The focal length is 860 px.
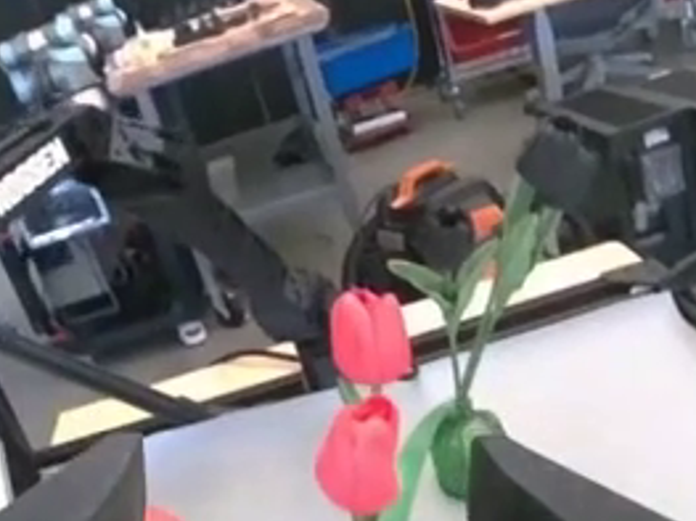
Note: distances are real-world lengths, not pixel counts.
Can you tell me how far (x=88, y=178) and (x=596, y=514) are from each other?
0.62m

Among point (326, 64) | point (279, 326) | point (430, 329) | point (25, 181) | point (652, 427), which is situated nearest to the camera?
point (25, 181)

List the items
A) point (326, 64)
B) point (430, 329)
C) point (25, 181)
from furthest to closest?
point (326, 64)
point (430, 329)
point (25, 181)

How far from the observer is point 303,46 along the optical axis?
2937 mm

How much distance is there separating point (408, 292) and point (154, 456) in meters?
1.37

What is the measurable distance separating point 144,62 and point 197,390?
2.11 m

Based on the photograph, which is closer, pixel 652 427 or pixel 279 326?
pixel 652 427

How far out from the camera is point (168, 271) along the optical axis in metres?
3.07

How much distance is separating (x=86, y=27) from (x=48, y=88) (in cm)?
48.7

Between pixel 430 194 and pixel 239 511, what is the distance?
4.791 feet

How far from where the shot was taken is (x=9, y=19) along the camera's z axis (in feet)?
14.71

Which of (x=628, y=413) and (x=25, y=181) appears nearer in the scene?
(x=25, y=181)

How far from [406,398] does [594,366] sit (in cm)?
18.4

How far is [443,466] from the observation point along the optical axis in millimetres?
749

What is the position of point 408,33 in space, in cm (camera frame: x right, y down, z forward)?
(28.9, -115.8, 454.8)

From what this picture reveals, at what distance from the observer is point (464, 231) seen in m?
2.12

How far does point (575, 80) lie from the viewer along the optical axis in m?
3.81

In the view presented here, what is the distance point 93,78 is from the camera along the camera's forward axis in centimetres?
283.4

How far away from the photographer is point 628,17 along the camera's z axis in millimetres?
3864

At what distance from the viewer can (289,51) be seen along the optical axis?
3.02m

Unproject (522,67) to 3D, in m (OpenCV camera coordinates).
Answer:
(0.906, -1.022, 4.811)

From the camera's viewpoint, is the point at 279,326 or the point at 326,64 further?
the point at 326,64

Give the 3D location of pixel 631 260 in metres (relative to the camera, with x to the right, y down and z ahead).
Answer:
(0.314, 0.002, 1.017)
